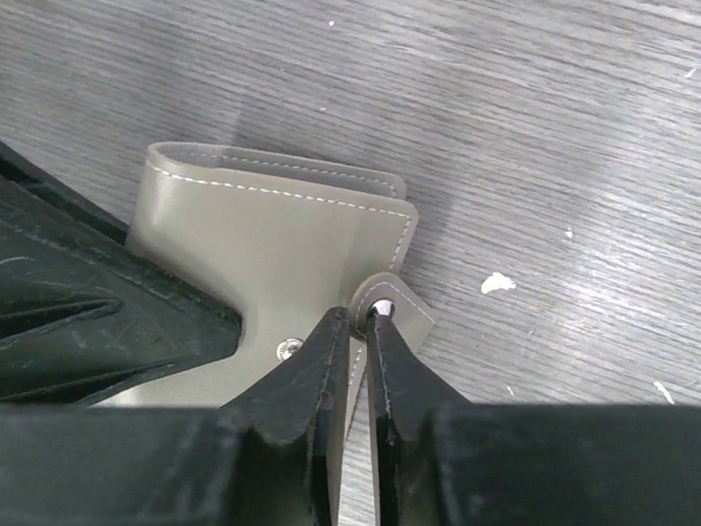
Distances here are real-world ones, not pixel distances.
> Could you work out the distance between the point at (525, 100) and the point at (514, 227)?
About 1.5 inches, straight-line.
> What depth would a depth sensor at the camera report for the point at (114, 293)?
The depth is 4.9 inches.
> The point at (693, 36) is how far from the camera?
It's 5.7 inches away.
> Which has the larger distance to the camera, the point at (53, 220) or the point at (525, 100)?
The point at (525, 100) is deeper.
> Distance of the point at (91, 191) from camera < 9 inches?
yes
